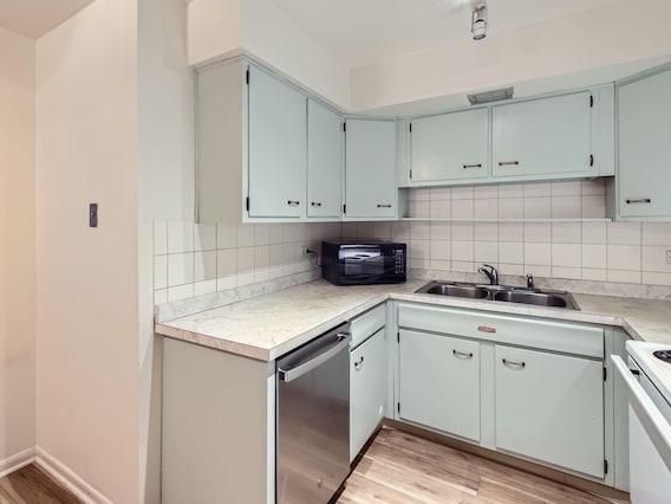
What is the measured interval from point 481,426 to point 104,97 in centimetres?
259

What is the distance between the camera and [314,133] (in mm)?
2121

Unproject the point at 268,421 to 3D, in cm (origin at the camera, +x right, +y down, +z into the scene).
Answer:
(-24, 61, 125)

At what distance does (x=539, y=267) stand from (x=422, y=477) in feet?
5.01

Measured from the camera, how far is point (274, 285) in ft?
7.40

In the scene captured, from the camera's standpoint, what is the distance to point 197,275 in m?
1.74

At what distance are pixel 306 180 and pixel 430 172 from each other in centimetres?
92

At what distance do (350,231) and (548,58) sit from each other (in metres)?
1.79

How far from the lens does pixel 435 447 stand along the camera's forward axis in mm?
2148

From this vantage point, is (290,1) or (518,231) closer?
(290,1)

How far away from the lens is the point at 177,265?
1646mm

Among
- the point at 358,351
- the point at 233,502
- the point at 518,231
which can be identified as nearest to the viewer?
the point at 233,502

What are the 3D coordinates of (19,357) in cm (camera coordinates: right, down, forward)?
(-177, 59, 190)

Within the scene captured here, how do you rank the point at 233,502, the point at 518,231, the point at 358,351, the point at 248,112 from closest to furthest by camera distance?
the point at 233,502 < the point at 248,112 < the point at 358,351 < the point at 518,231

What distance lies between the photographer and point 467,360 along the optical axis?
2.03 m

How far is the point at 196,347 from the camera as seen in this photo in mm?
1435

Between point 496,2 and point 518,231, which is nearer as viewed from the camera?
point 496,2

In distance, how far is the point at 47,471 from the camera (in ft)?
6.09

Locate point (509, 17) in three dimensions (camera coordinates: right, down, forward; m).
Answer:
(0.89, -1.20, 1.80)

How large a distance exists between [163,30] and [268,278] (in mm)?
1400

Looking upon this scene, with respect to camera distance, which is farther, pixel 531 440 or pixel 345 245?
pixel 345 245

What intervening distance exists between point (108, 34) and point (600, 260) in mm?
2984

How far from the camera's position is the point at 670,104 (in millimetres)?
1732
